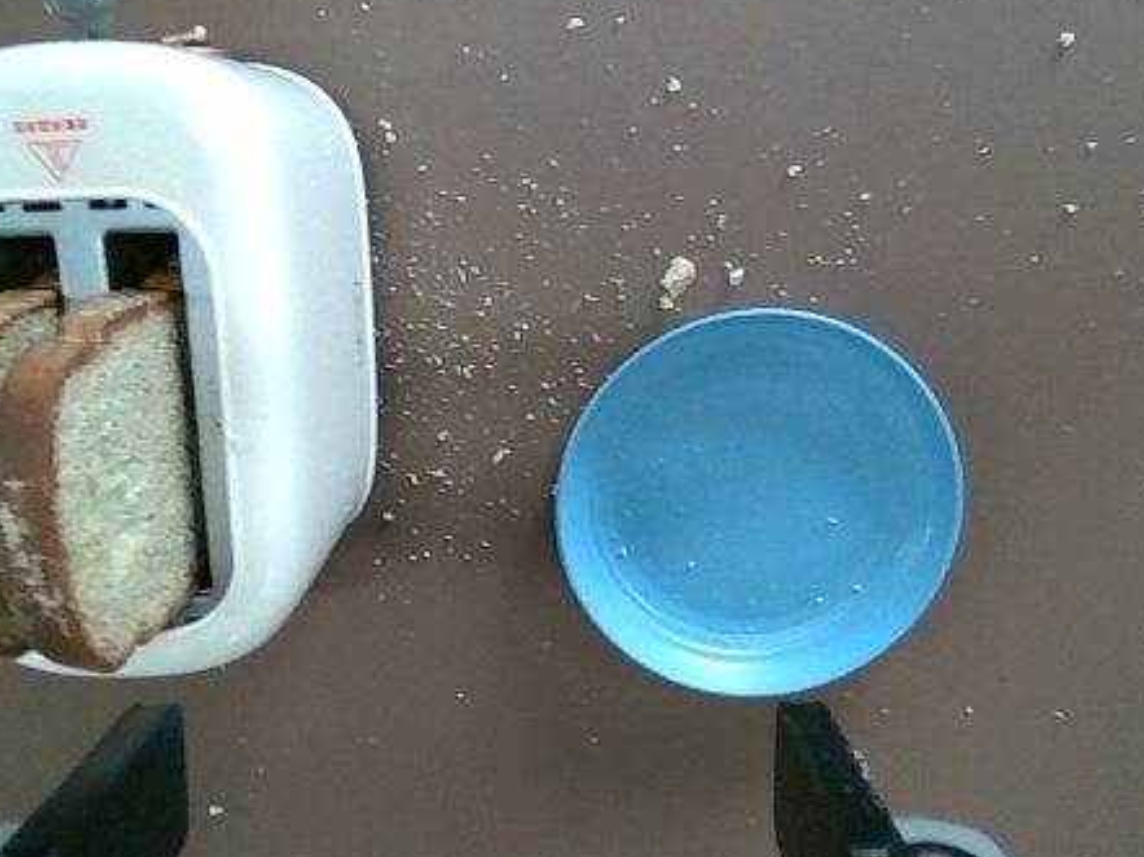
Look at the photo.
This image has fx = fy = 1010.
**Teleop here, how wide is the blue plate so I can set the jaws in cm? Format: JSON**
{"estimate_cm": 19.6}

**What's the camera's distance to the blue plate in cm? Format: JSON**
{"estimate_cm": 50.4}

